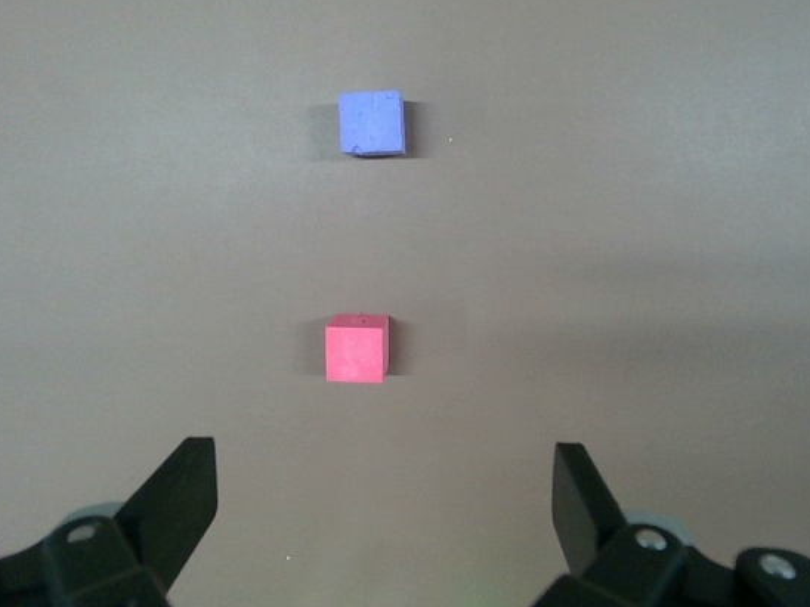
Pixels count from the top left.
| measured fingertip distance to the red-pink cube at 355,337 | 433 mm |
